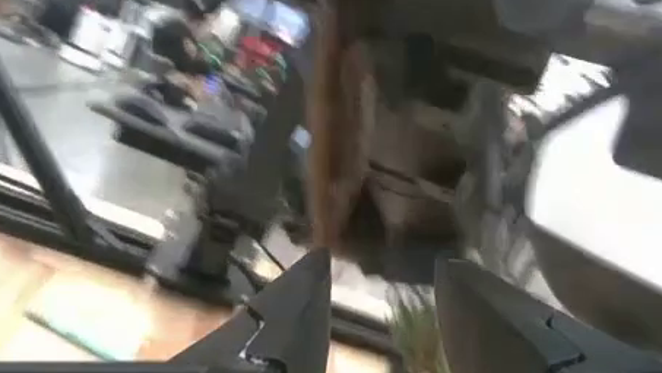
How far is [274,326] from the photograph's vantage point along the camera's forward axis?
6.8 centimetres

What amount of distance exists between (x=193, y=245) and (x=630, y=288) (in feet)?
1.410

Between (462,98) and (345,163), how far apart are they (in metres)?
0.029

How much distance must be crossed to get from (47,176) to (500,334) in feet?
1.747

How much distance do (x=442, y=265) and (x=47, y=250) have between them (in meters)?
0.524

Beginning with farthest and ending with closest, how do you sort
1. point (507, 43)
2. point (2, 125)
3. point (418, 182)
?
point (2, 125), point (418, 182), point (507, 43)

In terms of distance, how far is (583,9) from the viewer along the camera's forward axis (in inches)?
3.39

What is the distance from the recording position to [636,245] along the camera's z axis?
268mm

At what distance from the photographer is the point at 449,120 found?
10.5 centimetres

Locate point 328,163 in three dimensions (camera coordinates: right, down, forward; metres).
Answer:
(-0.001, -0.005, 0.102)

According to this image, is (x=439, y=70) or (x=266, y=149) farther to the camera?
(x=266, y=149)

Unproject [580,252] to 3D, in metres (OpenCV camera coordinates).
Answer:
(0.153, 0.040, 0.287)

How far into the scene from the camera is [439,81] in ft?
0.323

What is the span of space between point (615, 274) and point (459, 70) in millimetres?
236

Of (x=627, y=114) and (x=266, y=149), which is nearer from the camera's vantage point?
(x=627, y=114)

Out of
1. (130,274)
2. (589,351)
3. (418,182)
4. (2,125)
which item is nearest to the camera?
(589,351)

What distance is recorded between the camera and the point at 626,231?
0.897 ft

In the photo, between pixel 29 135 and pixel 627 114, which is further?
pixel 29 135

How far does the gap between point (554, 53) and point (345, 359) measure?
53.5cm

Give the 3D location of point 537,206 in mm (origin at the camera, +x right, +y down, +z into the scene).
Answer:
(141, 14, 321)

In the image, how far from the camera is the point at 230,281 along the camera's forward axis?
0.568 metres

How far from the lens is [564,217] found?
11.85 inches

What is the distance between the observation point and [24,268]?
0.461 meters
